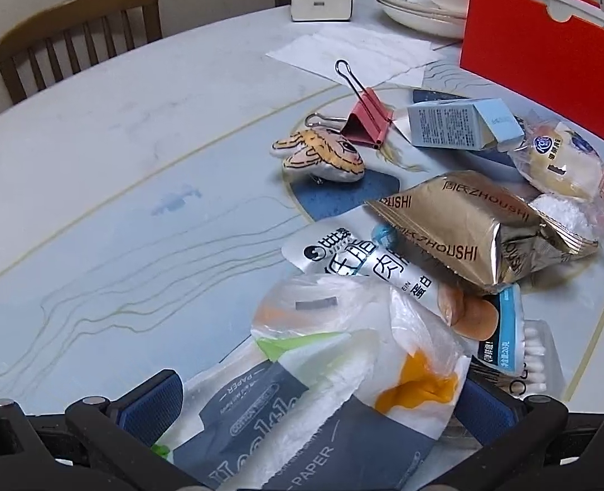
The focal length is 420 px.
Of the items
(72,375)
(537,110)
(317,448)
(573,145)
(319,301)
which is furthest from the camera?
(537,110)

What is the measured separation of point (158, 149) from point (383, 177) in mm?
176

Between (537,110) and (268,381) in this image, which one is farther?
(537,110)

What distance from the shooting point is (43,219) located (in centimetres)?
26.6

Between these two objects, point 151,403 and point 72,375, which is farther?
point 72,375

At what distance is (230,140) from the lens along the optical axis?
12.58 inches

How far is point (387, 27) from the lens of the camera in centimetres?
53.7

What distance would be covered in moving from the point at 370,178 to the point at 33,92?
106.7cm

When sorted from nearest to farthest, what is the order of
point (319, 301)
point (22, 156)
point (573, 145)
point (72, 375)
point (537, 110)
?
point (319, 301) → point (72, 375) → point (573, 145) → point (22, 156) → point (537, 110)

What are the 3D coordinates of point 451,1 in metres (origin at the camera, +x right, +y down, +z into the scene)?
(0.197, -0.333, 0.470)

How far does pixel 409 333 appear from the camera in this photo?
0.405ft

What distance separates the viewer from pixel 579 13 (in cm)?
46.9

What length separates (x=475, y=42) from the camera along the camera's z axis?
0.400 metres

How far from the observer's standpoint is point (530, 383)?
0.149m

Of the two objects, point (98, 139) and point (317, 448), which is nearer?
point (317, 448)

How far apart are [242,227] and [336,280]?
115 millimetres

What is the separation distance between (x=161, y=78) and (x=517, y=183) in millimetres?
372

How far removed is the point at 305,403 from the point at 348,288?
0.149 feet

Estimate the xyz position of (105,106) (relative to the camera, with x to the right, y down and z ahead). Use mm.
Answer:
(-204, -146, 385)

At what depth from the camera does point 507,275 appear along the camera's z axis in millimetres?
181

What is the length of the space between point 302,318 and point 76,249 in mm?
181

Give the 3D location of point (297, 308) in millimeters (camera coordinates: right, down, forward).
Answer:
(-2, 22, 142)

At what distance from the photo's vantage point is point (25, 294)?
0.717 ft
